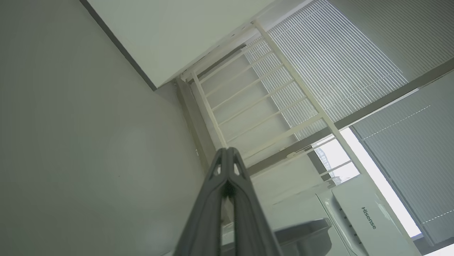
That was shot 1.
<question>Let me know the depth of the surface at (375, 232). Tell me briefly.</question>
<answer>Maybe 40 cm.</answer>
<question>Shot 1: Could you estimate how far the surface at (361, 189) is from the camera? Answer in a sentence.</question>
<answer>I'd say 43 cm.</answer>
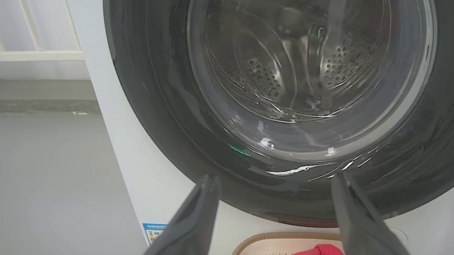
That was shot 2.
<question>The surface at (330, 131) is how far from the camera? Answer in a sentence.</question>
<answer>That's 44 cm.</answer>
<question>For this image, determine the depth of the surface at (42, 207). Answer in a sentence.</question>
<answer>Its depth is about 91 cm.</answer>
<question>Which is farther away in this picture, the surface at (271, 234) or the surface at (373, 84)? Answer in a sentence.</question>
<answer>The surface at (271, 234) is deeper.</answer>
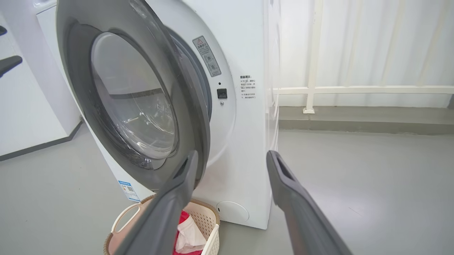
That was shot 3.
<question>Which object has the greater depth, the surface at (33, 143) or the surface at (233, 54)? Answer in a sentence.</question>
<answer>My answer is the surface at (33, 143).</answer>
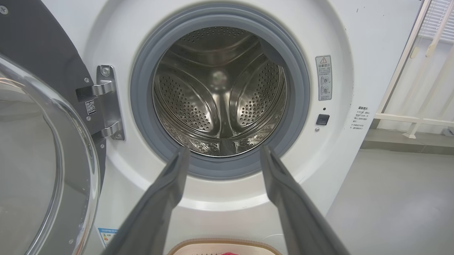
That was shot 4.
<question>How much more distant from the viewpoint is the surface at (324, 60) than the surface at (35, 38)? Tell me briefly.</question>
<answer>Just about 14 cm.</answer>
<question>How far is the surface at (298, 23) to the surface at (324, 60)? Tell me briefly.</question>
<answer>Around 8 cm, point to point.</answer>
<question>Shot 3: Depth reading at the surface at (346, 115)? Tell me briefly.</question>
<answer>Maybe 118 cm.</answer>
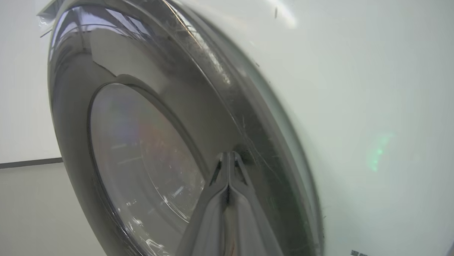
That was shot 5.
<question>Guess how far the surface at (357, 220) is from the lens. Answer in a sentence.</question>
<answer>It's 12 cm away.</answer>
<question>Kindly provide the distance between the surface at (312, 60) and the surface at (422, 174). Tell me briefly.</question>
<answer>Roughly 8 cm.</answer>
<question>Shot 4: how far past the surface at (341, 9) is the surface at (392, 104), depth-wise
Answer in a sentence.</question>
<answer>The surface at (392, 104) is 106 cm farther back.</answer>
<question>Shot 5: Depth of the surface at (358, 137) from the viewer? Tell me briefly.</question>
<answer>Around 11 cm.</answer>
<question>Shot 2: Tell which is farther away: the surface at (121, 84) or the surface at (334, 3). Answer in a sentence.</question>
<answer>The surface at (121, 84) is more distant.</answer>
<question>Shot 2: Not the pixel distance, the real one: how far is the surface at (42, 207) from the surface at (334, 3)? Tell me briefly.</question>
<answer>Roughly 96 cm.</answer>
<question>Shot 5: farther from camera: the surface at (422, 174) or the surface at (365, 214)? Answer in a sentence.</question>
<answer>The surface at (365, 214) is the farther one.</answer>
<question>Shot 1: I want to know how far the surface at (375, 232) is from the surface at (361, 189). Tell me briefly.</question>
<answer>Around 10 cm, point to point.</answer>
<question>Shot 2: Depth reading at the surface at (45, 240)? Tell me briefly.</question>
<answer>About 79 cm from the camera.</answer>
